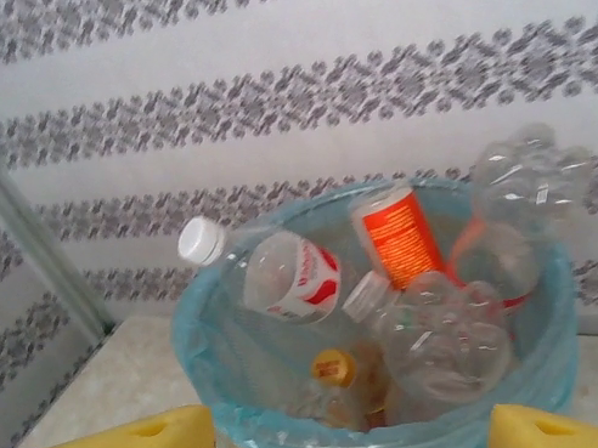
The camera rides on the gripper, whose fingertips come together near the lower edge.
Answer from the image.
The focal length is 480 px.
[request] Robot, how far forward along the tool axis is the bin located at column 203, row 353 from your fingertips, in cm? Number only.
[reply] 18.3
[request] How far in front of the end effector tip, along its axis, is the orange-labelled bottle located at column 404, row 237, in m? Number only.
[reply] 0.283
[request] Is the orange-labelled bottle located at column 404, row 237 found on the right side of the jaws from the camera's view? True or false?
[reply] true
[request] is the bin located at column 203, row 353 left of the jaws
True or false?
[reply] true
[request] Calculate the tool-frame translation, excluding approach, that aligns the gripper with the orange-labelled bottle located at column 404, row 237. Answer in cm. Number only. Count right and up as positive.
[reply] [4.6, -8.8]
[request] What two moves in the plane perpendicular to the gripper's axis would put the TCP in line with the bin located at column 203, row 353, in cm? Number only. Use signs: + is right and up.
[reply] [-9.4, -12.6]
